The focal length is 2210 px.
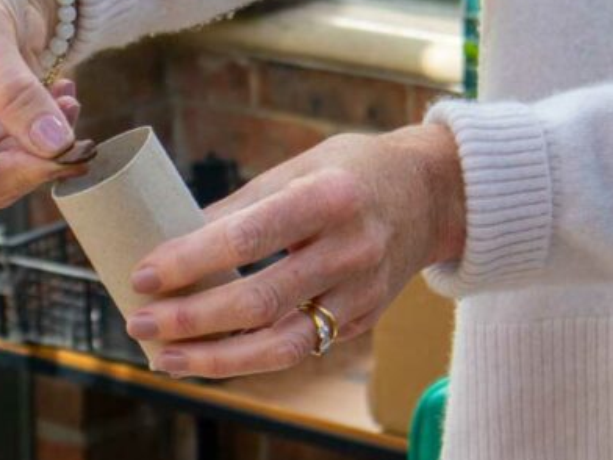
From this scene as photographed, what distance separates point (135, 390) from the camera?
2.52 m

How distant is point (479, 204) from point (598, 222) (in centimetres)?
7

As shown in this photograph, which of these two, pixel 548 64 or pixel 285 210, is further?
pixel 548 64

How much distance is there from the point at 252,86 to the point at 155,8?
1573mm

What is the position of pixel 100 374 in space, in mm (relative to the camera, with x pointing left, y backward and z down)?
(237, -2536, 167)

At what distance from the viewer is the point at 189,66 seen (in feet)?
9.50

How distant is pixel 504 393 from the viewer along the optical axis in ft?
4.76

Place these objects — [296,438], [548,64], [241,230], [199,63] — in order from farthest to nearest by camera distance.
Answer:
[199,63]
[296,438]
[548,64]
[241,230]

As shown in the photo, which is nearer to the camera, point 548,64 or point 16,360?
point 548,64

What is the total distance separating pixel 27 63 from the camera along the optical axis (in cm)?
118

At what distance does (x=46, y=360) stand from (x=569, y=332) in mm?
1220

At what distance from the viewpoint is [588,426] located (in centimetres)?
146

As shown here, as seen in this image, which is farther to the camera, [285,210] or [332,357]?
[332,357]

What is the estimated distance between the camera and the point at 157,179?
1065mm

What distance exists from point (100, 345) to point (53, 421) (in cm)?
39

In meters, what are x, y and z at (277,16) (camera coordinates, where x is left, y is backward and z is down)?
(0.04, -2.83, -0.27)

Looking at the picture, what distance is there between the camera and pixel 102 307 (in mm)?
2543

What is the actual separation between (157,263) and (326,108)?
176 cm

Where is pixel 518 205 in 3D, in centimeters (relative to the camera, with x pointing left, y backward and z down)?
(-10, -109, -1)

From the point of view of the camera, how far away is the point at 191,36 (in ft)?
9.25

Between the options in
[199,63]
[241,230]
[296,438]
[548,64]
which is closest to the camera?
[241,230]

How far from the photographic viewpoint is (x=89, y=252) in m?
1.09

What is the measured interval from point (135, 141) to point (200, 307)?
0.37 ft
